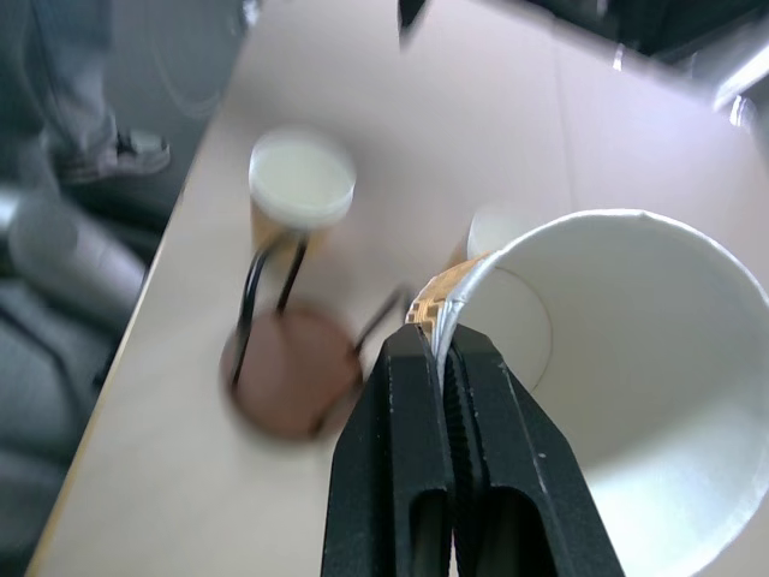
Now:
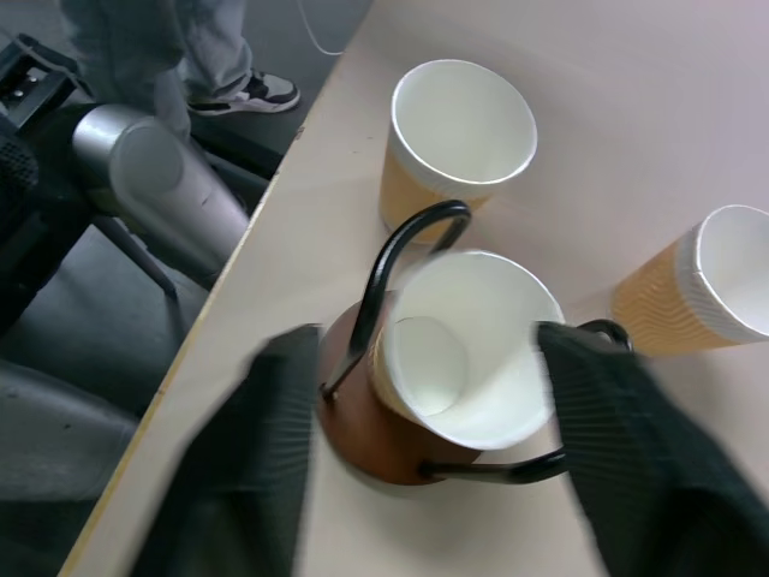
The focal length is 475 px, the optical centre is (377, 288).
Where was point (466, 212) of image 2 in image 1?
[304, 239]
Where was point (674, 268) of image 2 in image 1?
[464, 255]
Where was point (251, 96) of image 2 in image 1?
[120, 161]
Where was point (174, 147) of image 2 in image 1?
[65, 216]
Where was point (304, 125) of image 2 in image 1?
[185, 185]
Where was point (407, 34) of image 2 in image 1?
[259, 107]
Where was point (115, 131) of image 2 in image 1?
[8, 208]
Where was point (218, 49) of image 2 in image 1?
[79, 116]
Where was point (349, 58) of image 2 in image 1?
[214, 130]
